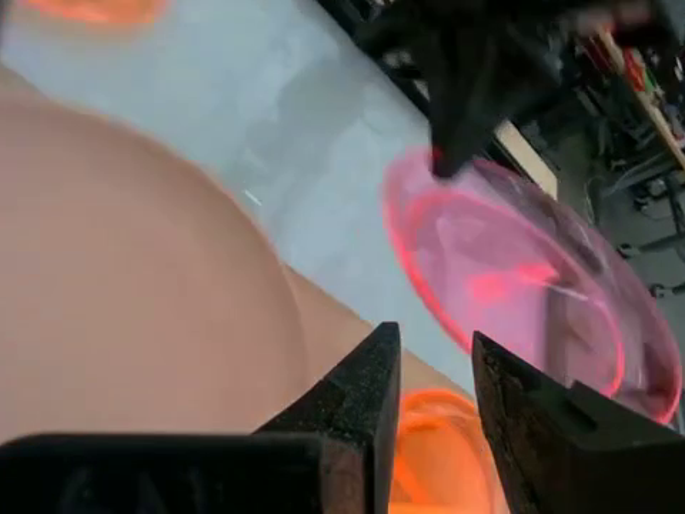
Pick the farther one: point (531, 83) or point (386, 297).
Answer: point (386, 297)
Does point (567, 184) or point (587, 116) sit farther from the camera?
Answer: point (567, 184)
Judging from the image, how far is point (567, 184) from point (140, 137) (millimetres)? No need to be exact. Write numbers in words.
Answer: three thousand four hundred fifty-seven millimetres
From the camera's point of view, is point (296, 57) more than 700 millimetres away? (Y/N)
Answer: N
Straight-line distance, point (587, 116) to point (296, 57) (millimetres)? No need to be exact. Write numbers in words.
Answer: two thousand eight hundred thirty-seven millimetres
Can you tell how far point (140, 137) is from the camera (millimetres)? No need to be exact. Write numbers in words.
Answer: one hundred ninety-seven millimetres
